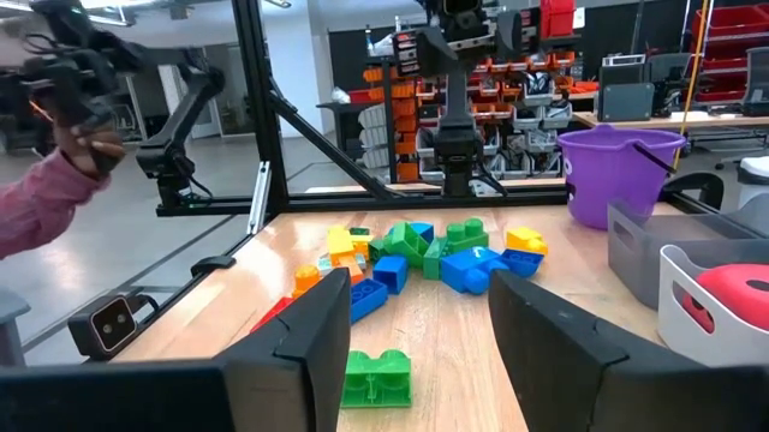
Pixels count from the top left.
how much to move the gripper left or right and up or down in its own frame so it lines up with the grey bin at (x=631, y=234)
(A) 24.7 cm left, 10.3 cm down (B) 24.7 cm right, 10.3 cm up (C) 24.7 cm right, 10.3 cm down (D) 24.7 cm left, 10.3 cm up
C

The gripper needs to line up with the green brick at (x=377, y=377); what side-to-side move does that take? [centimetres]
1.7 cm left

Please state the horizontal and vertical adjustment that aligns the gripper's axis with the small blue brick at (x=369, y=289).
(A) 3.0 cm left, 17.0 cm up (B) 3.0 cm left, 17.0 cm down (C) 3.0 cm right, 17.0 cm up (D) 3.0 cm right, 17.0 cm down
B

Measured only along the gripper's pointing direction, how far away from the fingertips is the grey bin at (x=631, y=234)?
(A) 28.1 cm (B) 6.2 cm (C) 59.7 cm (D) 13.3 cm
A

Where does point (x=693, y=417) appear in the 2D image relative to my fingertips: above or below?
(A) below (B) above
A

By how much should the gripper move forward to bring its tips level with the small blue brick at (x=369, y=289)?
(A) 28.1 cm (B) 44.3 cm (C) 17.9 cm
A

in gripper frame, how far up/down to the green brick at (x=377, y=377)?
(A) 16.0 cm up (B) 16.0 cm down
B

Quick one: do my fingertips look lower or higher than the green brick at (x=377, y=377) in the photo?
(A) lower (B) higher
B

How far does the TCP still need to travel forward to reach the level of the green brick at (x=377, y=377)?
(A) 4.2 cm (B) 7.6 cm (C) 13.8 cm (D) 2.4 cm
C

